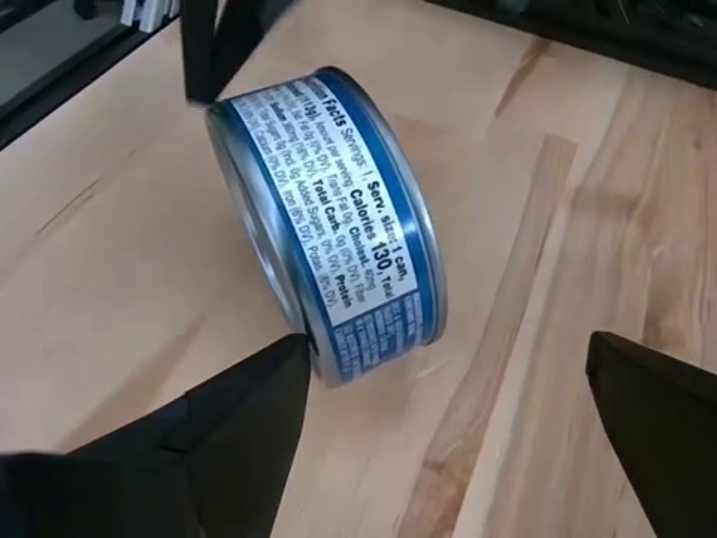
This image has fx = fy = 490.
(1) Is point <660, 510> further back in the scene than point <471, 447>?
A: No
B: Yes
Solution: A
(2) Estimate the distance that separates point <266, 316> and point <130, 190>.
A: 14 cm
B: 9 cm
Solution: B
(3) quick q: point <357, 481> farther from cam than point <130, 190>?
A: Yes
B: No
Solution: B
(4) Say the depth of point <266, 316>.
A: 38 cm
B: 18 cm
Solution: B
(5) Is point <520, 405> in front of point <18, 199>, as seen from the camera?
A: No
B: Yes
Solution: B
